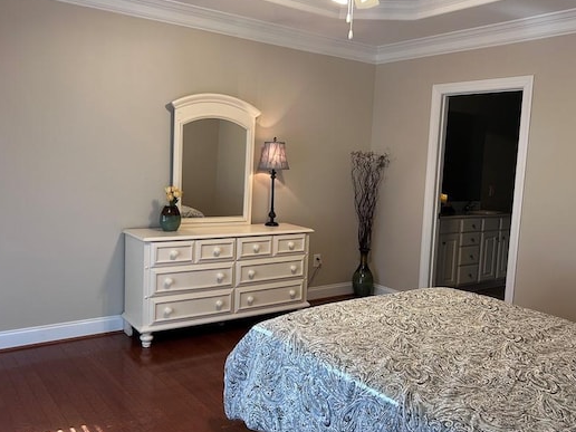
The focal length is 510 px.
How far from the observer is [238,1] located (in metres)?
3.69

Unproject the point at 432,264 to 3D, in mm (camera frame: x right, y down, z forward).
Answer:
(1342, 445, 4710)

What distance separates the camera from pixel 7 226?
343 cm

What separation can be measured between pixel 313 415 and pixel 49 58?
286cm

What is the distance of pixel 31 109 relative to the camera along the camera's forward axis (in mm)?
3426

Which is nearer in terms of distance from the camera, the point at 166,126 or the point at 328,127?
the point at 166,126

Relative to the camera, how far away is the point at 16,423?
102 inches

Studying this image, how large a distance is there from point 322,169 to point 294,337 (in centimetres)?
287

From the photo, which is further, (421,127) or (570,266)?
(421,127)

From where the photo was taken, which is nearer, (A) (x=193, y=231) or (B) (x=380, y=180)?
(A) (x=193, y=231)

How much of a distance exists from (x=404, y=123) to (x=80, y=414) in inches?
141

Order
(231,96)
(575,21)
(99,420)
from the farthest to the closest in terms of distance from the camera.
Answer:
(231,96) → (575,21) → (99,420)

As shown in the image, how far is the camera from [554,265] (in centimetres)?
369

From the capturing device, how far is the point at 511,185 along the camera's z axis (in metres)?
6.26

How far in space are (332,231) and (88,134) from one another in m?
2.41

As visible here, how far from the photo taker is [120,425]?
2599 millimetres

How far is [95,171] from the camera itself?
369 cm

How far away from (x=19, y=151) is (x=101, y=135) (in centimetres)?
52

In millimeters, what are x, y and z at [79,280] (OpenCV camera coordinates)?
(-1487, 463, 3740)

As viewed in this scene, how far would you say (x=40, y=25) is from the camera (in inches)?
134

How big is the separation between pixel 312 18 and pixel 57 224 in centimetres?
243

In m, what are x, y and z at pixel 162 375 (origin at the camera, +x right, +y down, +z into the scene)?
(-0.77, 0.98, 3.20)

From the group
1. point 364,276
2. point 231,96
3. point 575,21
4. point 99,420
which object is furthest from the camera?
point 364,276
